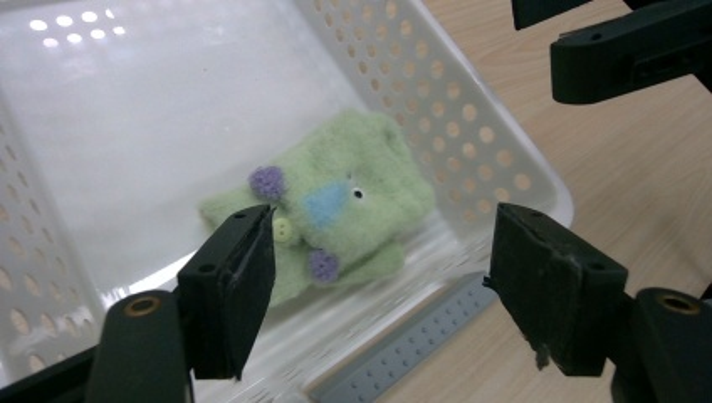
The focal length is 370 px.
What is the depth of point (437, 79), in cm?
20.1
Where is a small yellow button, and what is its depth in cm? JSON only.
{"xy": [281, 224], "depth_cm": 16.8}
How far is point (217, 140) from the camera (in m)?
0.219
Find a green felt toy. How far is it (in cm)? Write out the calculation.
Position in the image: (346, 190)
Edge pixels: (287, 151), (371, 279)
Apparent size = √((371 - 287)² + (279 - 151)²) = 153 px
True size ≈ 7.8 cm
Distance = focal length · true size / apparent size = 370 · 7.8 / 153 = 18.9 cm
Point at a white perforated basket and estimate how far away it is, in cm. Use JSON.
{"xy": [162, 91], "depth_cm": 22.1}
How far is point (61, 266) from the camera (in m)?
0.161
